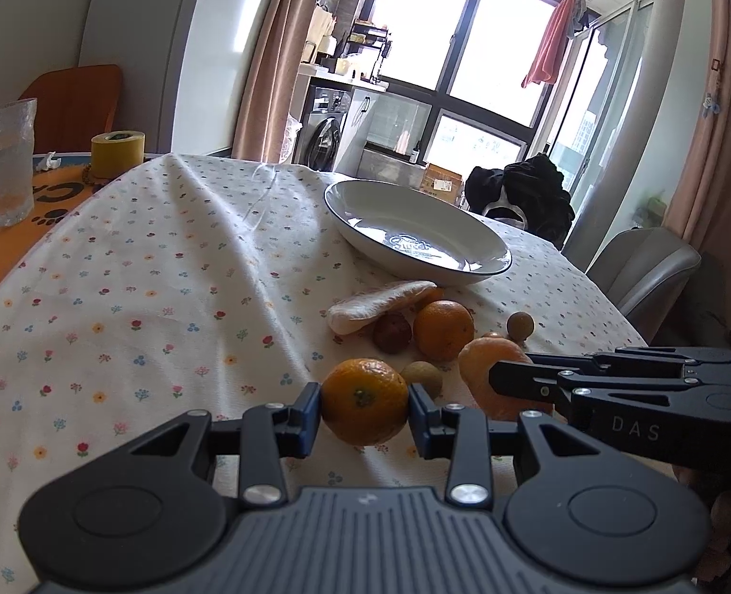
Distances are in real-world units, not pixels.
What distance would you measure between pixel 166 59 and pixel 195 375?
94.5cm

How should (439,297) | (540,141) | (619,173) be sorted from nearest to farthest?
(439,297) < (619,173) < (540,141)

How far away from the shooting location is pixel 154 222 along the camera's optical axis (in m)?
0.28

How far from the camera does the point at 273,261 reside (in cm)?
28.8

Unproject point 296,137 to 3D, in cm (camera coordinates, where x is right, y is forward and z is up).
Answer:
(-32.6, 152.5, 75.4)

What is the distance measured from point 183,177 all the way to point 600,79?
245.4 centimetres

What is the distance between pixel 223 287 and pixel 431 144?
2819mm

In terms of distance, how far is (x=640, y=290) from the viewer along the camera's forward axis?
0.85 metres

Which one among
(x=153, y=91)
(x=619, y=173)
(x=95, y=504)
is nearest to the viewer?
(x=95, y=504)

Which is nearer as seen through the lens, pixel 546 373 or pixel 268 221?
pixel 546 373

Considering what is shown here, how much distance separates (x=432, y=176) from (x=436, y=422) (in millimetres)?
2579

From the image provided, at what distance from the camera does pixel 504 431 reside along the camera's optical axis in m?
0.09

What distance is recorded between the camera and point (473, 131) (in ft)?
8.46

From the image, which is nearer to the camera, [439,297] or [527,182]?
[439,297]

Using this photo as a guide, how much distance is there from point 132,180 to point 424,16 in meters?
2.91

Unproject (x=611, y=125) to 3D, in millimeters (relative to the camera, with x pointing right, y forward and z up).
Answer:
(1132, 1195, 806)

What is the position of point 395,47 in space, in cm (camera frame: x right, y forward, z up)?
(24.7, 235.6, 204.7)

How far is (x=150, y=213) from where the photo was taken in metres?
0.29

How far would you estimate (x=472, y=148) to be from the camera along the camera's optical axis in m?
2.66

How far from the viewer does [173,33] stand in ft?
2.06

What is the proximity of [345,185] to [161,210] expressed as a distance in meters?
0.20

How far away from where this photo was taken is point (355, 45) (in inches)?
90.98
